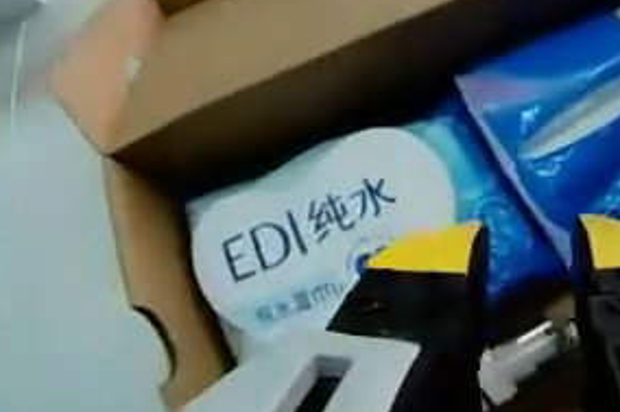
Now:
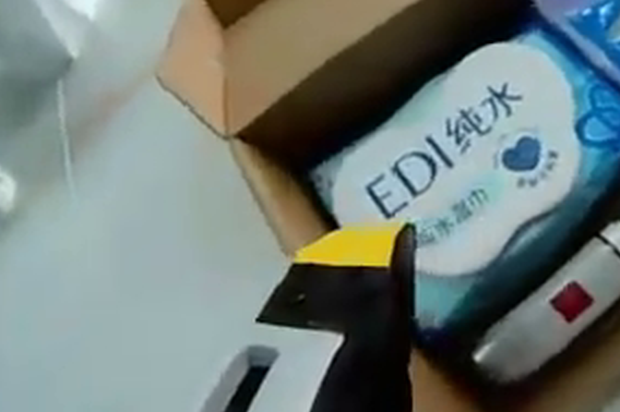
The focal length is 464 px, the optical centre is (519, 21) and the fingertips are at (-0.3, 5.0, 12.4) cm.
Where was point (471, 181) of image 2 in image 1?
[318, 274]
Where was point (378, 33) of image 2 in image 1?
[281, 79]
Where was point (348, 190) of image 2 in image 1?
[207, 239]
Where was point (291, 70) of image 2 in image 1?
[174, 101]
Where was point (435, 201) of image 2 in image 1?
[280, 282]
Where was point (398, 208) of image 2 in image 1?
[245, 274]
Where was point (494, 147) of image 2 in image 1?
[351, 246]
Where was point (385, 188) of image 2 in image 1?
[239, 250]
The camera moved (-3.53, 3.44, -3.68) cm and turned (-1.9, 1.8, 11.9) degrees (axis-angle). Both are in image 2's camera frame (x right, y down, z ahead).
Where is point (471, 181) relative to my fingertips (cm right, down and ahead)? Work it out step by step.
Same point in image 1: (318, 274)
Lens distortion: too large to triangulate
Estimated depth ≈ 16.9 cm
Right of the camera ≈ -1.9 cm
Down from the camera ≈ 6.1 cm
From the fingertips = (right, down, depth) - fingertips = (-1.9, 6.1, 16.9) - (-0.3, 5.0, 12.4) = (-1.6, 1.1, 4.5) cm
Between the fingers? no
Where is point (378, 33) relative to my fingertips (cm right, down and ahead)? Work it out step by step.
Same point in image 1: (281, 79)
Lens distortion: too large to triangulate
Estimated depth ≈ 18.1 cm
Right of the camera ≈ -5.7 cm
Down from the camera ≈ 0.5 cm
From the fingertips = (right, down, depth) - fingertips = (-5.7, 0.5, 18.1) - (-0.3, 5.0, 12.4) = (-5.4, -4.5, 5.7) cm
Between the fingers? no
